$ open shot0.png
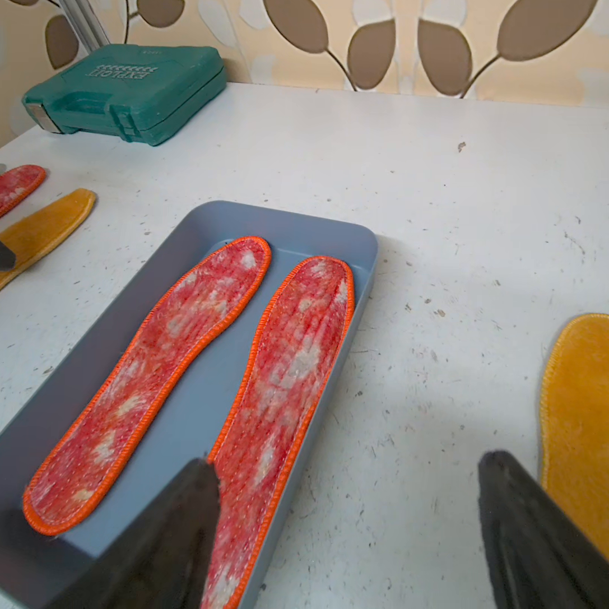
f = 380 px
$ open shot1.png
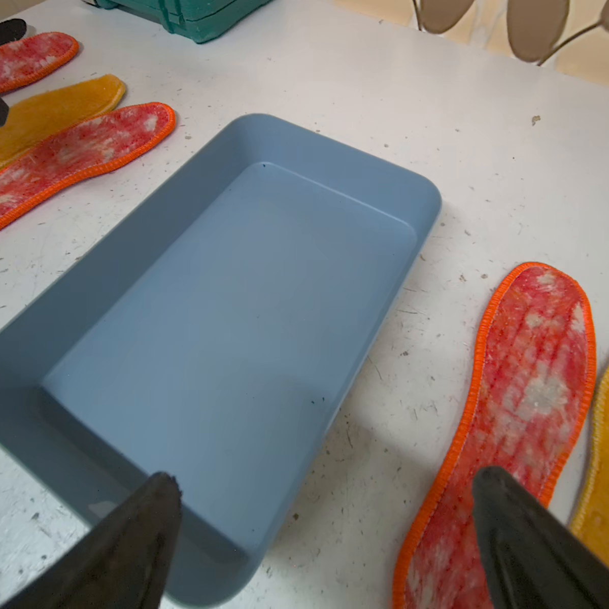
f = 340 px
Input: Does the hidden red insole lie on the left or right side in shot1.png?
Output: right
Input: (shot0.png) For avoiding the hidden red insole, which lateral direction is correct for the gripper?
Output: right
